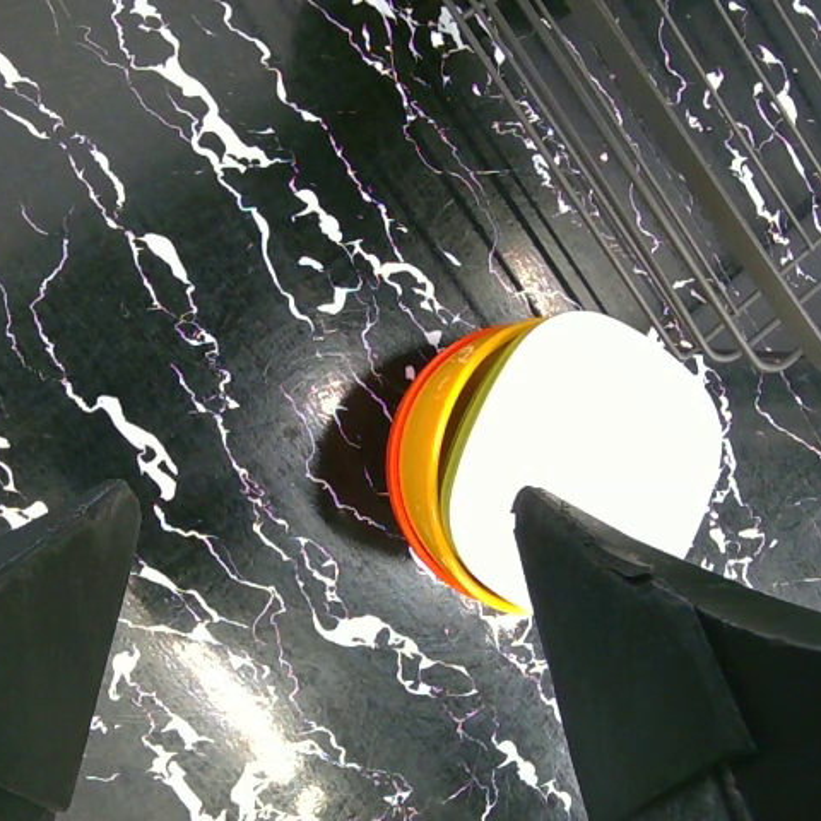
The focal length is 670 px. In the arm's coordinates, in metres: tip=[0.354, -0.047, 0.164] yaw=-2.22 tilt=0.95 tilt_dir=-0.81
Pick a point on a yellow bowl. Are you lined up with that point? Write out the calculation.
Yellow bowl: pixel (447, 392)
Where the gripper would land, going straight down: (258, 482)
Error right in the picture: about 0.055 m
Error up in the picture: about 0.033 m
Picture right, in the arm's axes = (cos(yaw), sin(yaw)) = (cos(-2.22), sin(-2.22)) = (-0.605, -0.797)
Picture up, in the arm's axes = (-sin(yaw), cos(yaw)) = (0.797, -0.605)
Move = error right * picture right + error up * picture up = 0.055 * (-0.605, -0.797) + 0.033 * (0.797, -0.605) = (-0.007, -0.064) m
New position = tip + move = (0.354, -0.047) + (-0.007, -0.064) = (0.347, -0.111) m
Distance to move = sqrt((-0.007)^2 + (-0.064)^2) = 0.064 m
Lined up (within 0.02 m)? 0.064 >= 0.02, so no
